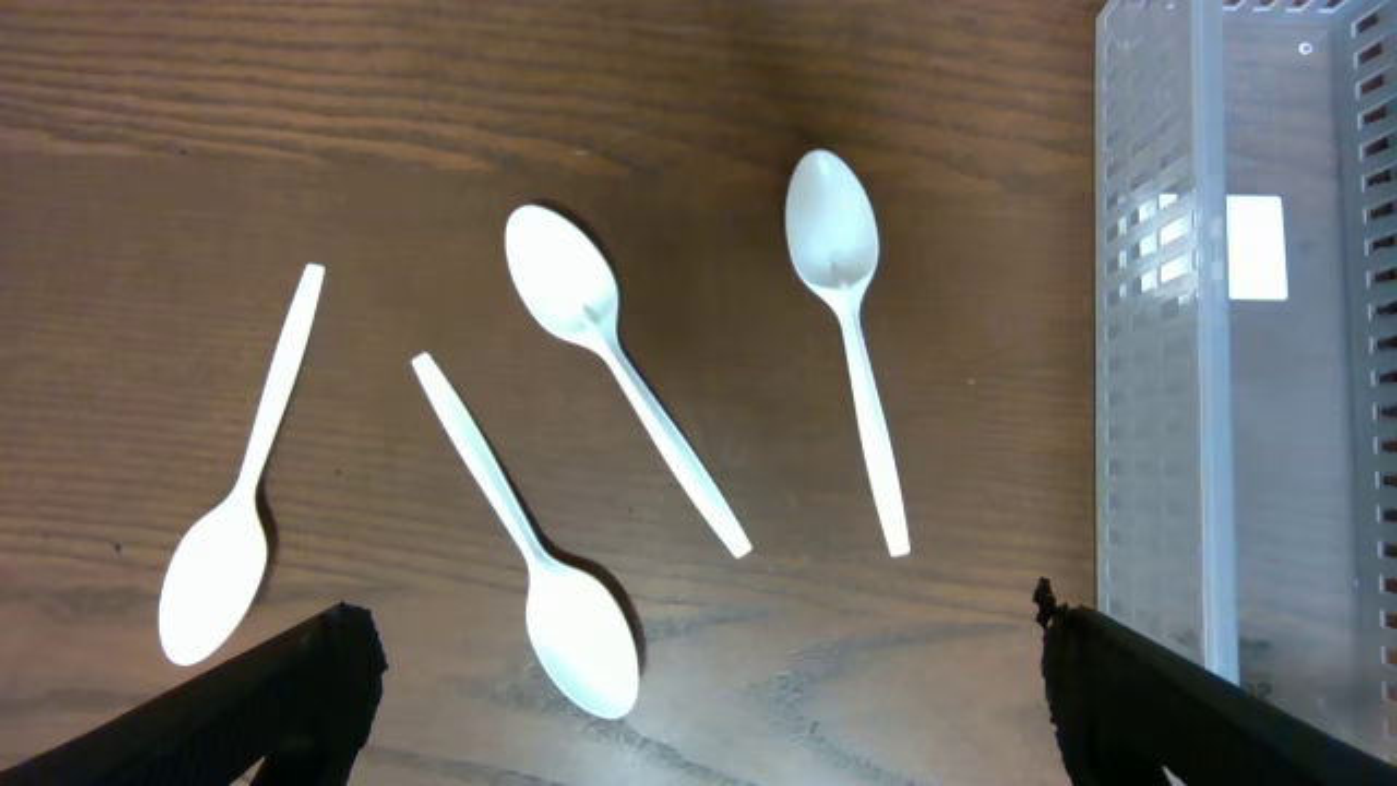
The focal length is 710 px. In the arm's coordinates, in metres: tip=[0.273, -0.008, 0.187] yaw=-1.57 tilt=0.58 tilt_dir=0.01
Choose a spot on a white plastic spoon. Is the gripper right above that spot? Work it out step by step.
White plastic spoon: at (832, 228)
Where the gripper would land: (706, 534)
Gap right in the picture ~ 0.052 m
Gap up in the picture ~ 0.127 m
Picture right, in the arm's axes = (cos(yaw), sin(yaw)) = (cos(-1.57), sin(-1.57)) = (0.001, -1.000)
Picture up, in the arm's axes = (-sin(yaw), cos(yaw)) = (1.000, 0.001)
Move = gap right * picture right + gap up * picture up = 0.052 * (0.001, -1.000) + 0.127 * (1.000, 0.001) = (0.127, -0.052) m
Goal = tip + move = (0.273, -0.008) + (0.127, -0.052) = (0.400, -0.060) m
Distance to move = sqrt(0.127**2 + (-0.052)**2) = 0.137 m
Lined up (within 0.02 m)? 0.137 >= 0.02, so no
